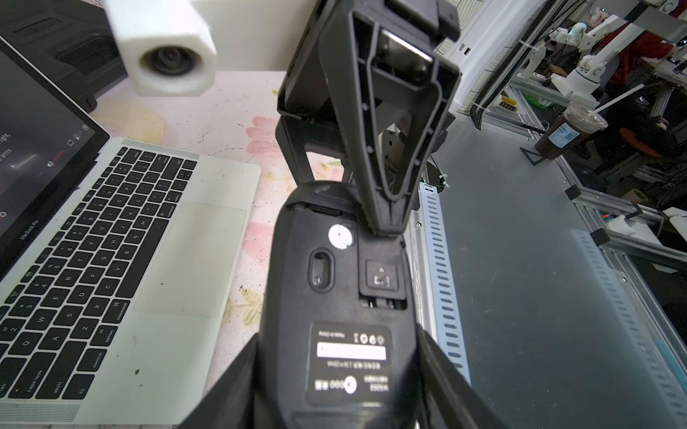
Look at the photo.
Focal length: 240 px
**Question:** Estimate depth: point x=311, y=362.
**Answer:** 7.0 cm

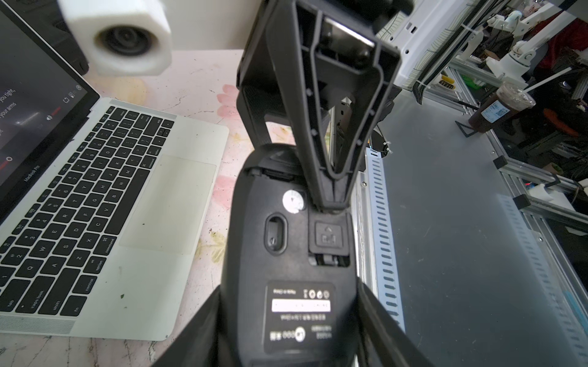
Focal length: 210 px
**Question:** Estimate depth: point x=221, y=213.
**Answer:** 31.5 cm

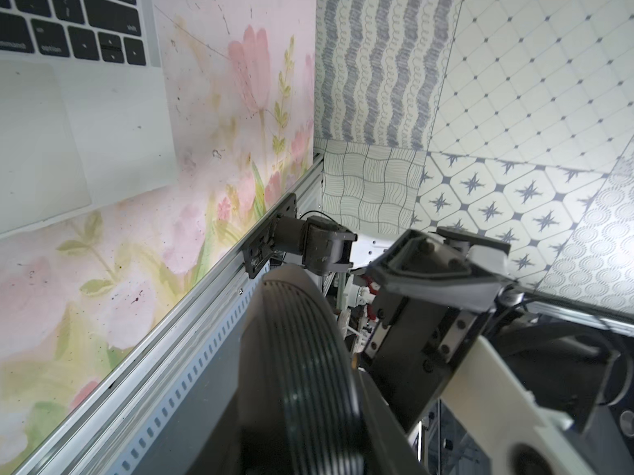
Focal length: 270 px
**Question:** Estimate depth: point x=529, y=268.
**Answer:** 73.3 cm

